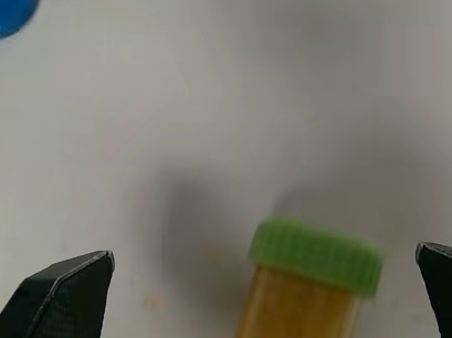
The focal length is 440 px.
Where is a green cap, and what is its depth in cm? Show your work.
Position in the image: (330, 259)
Opposite edges: (254, 236), (379, 273)
Size in pixels = sqrt((379 - 254)^2 + (273 - 236)^2) = 130 px
True size ≈ 3.3 cm
Depth = focal length * true size / size in pixels = 440 * 3.3 / 130 = 11.2 cm
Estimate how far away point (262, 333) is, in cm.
11.1
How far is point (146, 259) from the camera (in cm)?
12.5
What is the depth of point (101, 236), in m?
0.128
